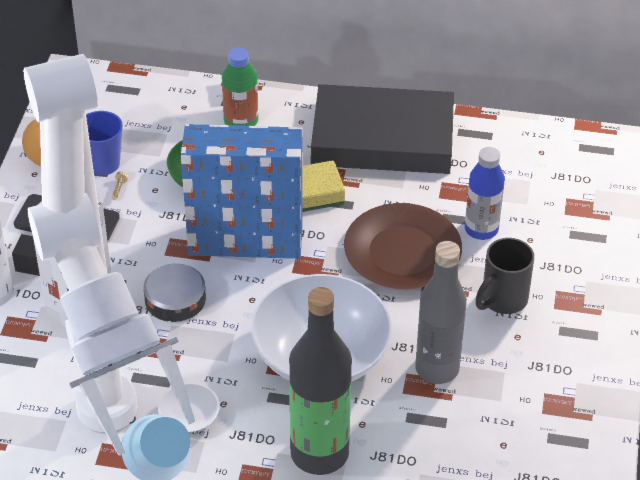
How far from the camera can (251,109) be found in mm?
2572

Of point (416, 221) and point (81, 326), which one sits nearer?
point (81, 326)

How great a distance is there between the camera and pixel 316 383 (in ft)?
6.634

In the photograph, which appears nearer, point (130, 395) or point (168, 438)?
point (168, 438)

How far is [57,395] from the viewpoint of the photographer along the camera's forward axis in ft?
7.357

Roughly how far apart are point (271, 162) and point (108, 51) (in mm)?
727

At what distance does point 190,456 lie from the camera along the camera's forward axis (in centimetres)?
217.6

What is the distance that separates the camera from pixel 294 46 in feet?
9.247

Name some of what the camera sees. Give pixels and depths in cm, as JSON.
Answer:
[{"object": "cup", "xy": [105, 141], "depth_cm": 246.6}, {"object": "plate", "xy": [398, 244], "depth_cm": 242.8}]

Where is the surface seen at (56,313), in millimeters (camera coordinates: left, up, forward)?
(360, -101, 2314)

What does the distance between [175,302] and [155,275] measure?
0.191 feet

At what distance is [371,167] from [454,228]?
0.179 meters

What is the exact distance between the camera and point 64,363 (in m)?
2.280

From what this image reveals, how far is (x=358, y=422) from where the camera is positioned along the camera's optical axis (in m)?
2.215

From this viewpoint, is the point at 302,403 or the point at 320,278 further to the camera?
the point at 320,278

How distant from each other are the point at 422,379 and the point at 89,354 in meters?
0.595

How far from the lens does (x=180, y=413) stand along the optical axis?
2.218m

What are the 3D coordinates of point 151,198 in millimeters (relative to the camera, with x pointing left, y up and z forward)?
(248, 61, 2495)
